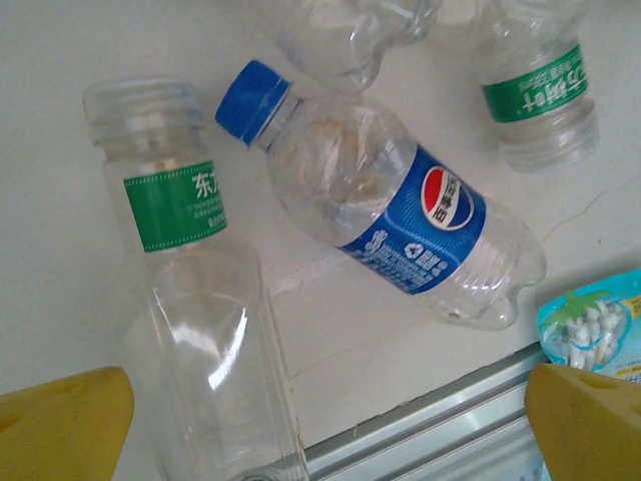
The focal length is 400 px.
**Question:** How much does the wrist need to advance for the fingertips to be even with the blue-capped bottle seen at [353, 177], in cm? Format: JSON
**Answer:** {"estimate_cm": 7.3}

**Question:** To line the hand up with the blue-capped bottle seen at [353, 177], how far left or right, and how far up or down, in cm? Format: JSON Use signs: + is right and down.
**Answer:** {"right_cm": 1.0, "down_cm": -2.9}

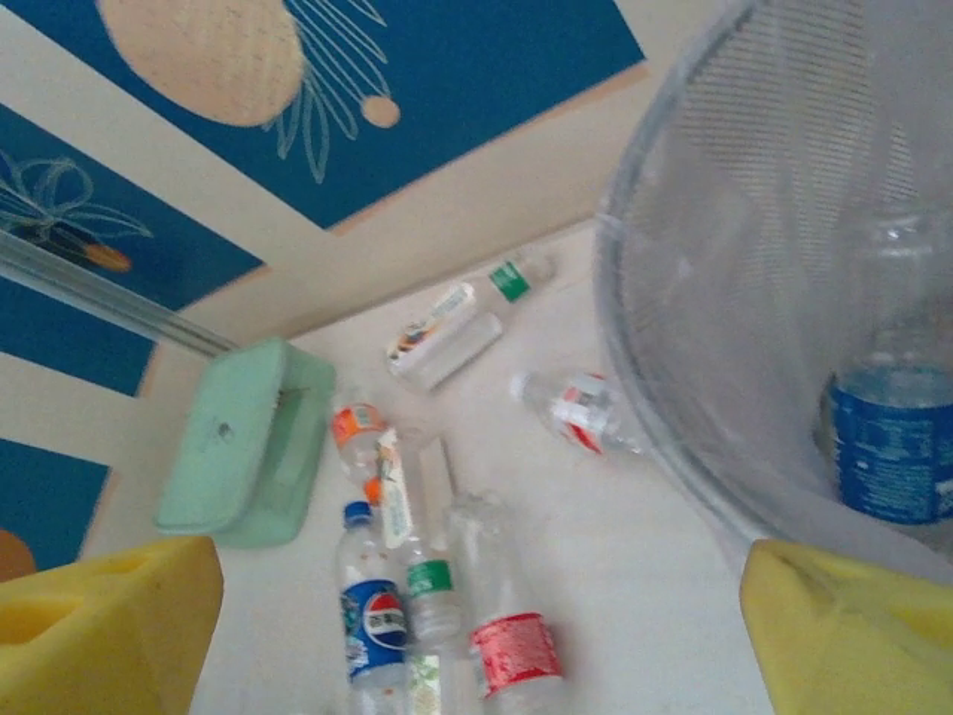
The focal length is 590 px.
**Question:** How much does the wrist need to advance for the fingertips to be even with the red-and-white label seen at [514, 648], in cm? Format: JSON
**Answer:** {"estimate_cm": 21.0}

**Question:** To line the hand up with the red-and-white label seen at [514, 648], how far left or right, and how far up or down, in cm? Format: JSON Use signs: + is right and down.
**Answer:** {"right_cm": 2.6, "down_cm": 30.1}

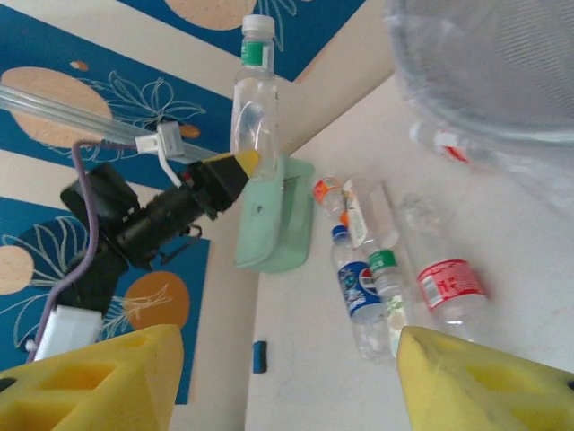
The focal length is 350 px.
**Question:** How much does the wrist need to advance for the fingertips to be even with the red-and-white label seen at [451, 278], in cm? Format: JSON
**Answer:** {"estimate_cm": 25.2}

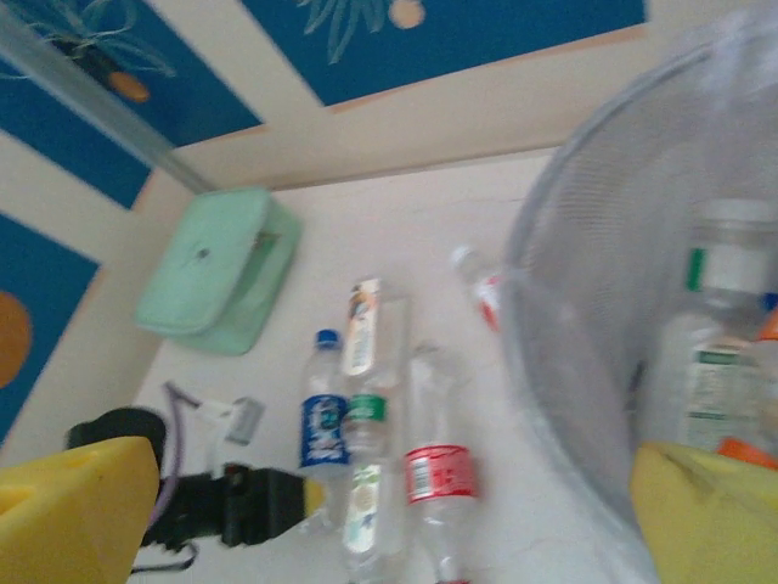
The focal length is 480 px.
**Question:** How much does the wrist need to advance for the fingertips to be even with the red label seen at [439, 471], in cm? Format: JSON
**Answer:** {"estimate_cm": 24.1}

